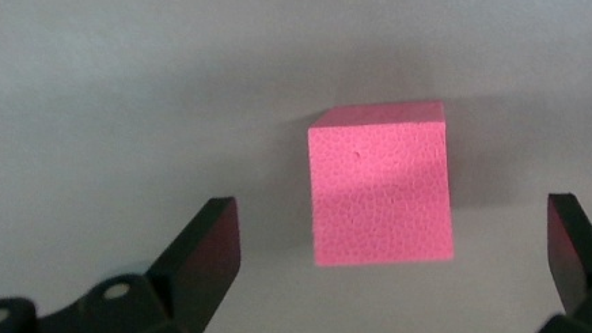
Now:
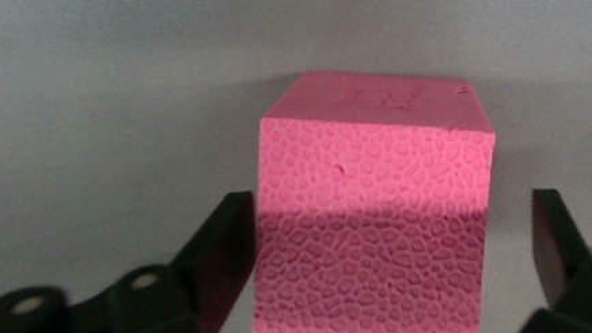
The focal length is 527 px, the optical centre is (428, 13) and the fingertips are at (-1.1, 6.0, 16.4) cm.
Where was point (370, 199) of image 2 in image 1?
[376, 170]
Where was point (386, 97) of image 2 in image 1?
[383, 113]
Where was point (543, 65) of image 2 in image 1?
[491, 84]
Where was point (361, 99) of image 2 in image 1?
[368, 116]
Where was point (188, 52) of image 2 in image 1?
[254, 103]
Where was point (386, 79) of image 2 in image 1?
[384, 105]
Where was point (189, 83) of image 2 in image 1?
[257, 123]
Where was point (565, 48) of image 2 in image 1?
[504, 71]
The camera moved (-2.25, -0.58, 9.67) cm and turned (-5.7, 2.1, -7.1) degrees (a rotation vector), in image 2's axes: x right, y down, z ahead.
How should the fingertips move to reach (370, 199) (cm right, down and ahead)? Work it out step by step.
Match in image 1: (376, 170)
Lens distortion: small
Without the rotation = (376, 170) rotated by (5.7, -2.1, 7.1) degrees = (342, 107)
Shift in y = 107 - 199 = -92 px
Pixels from centre = 107 - 13 = 94 px
Depth = (focal length * move down - pixels from centre * move ahead) / shift = (527 * (-0.58) - 94 * 9.67) / (-92) = (-305.66 - 908.98) / (-92) = -1214.64 / (-92) = 13.2 cm
Right of the camera = (x - centre x) * depth / focal length = (370 - 428) * 13.2 / 527 = -1.5 cm
Down from the camera = (y - centre y) * depth / focal length = (199 - 13) * 13.2 / 527 = 4.7 cm
From the fingertips = (right, down, depth) - fingertips = (-1.5, 4.7, 13.2) - (-1.1, 6.0, 16.4) = (-0.4, -1.3, -3.2) cm
Would closing now pinch that exact spot? maybe
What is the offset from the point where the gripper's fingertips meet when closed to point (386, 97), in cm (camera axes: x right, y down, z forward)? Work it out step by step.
Match in image 1: (383, 113)
Lens distortion: small
Without the rotation = (383, 113) rotated by (5.7, -2.1, 7.1) degrees = (356, 53)
Shift in y = 53 - 97 = -44 px
Pixels from centre = 53 - 13 = 40 px
Depth = (focal length * move down - pixels from centre * move ahead) / shift = (527 * (-0.58) - 40 * 9.67) / (-44) = (-305.66 - 386.8) / (-44) = -692.46 / (-44) = 15.7 cm
Right of the camera = (x - centre x) * depth / focal length = (386 - 428) * 15.7 / 527 = -1.3 cm
Down from the camera = (y - centre y) * depth / focal length = (97 - 13) * 15.7 / 527 = 2.5 cm
From the fingertips = (right, down, depth) - fingertips = (-1.3, 2.5, 15.7) - (-1.1, 6.0, 16.4) = (-0.2, -3.5, -0.7) cm
Would closing now pinch that exact spot? no
